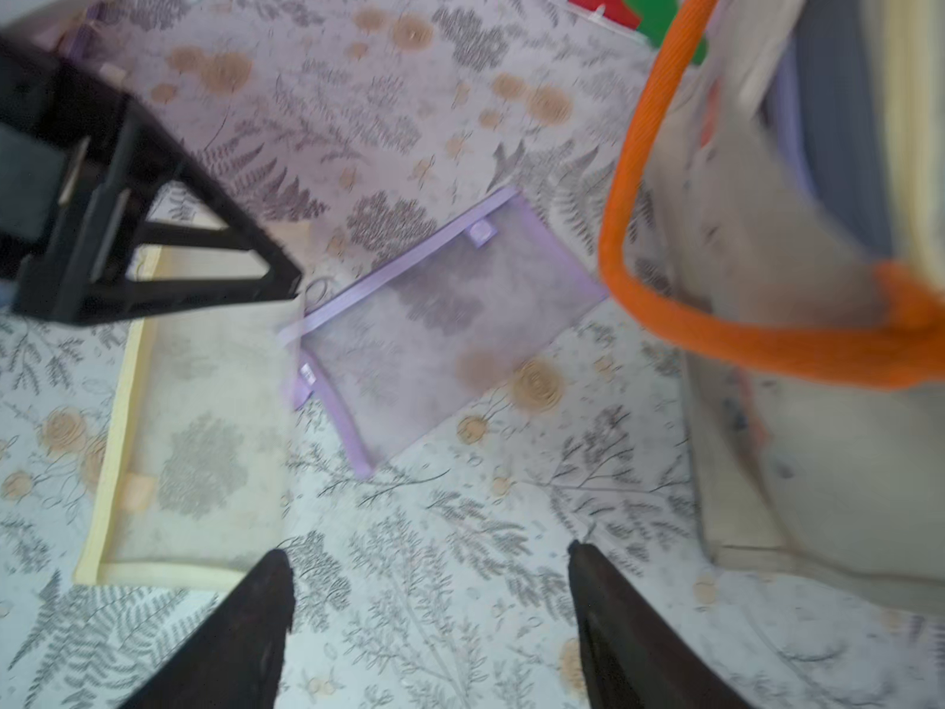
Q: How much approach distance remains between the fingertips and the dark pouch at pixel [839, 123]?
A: Looks like 0.133 m.
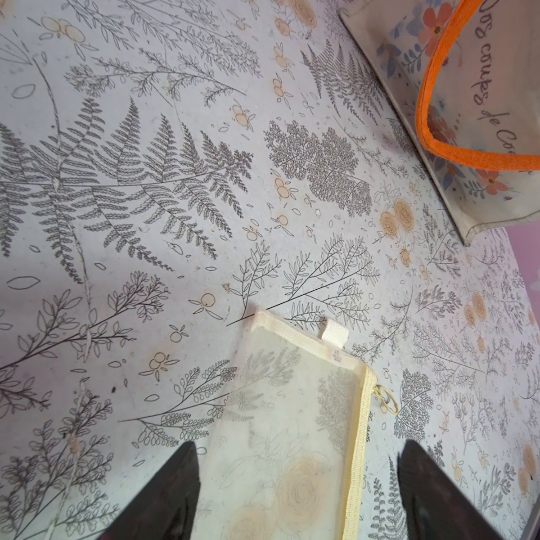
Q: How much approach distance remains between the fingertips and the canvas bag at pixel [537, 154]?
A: Looks like 0.242 m.
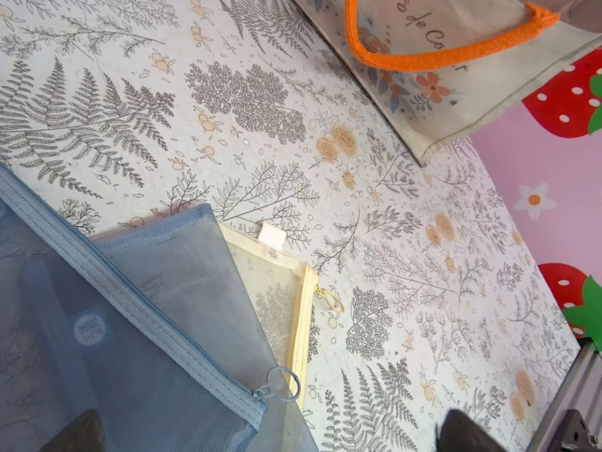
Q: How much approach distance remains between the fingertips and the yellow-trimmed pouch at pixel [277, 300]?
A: Looks like 0.148 m.
